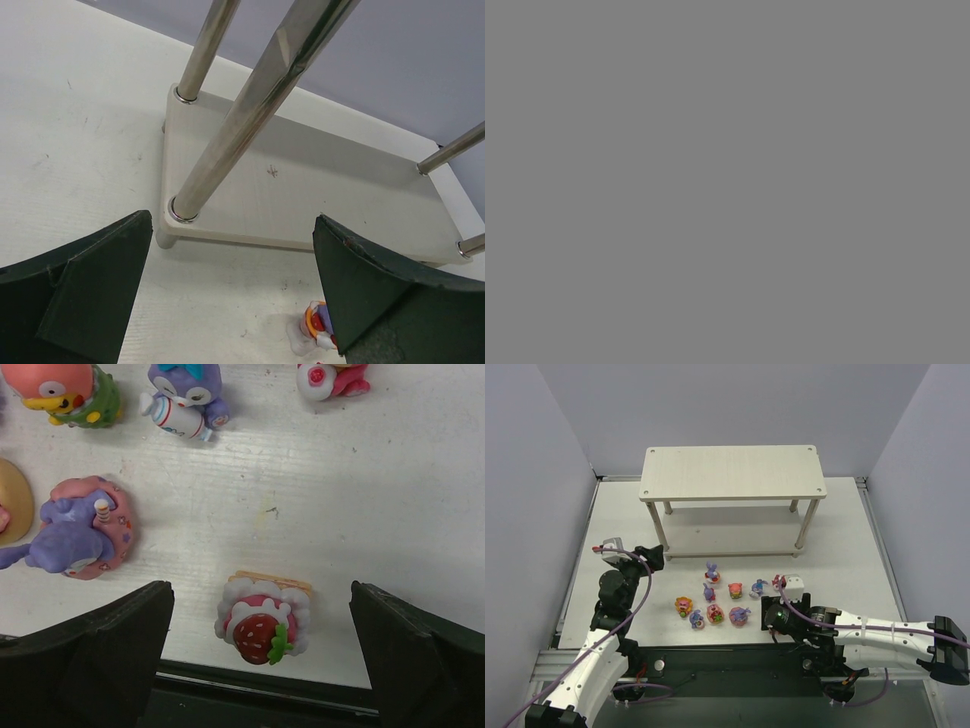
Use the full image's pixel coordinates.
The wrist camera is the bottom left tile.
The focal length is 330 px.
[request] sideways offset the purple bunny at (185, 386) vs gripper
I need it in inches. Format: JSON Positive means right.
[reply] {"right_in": -1.3}
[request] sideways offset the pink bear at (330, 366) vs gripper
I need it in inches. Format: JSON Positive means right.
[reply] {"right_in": 1.5}
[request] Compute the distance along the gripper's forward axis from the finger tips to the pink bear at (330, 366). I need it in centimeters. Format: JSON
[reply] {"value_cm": 9.0}
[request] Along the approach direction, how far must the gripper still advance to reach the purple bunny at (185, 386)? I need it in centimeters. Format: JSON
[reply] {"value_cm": 7.3}
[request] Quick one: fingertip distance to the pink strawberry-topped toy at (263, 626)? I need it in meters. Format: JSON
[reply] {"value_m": 0.023}
